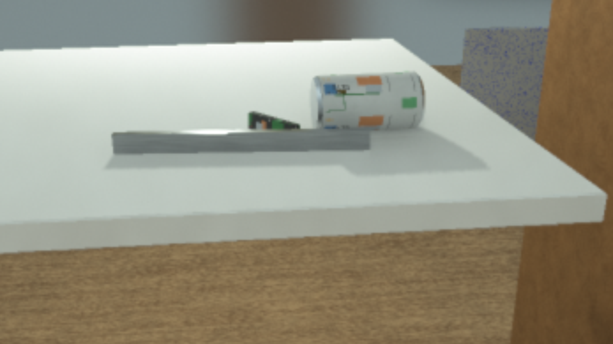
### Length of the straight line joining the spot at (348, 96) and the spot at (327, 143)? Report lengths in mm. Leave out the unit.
64

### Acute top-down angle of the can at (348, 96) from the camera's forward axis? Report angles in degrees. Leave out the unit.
82

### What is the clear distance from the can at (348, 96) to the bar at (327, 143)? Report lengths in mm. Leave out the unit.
27

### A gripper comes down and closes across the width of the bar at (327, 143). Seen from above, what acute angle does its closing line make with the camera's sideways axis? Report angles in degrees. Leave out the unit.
88

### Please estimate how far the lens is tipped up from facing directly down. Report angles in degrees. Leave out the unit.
69

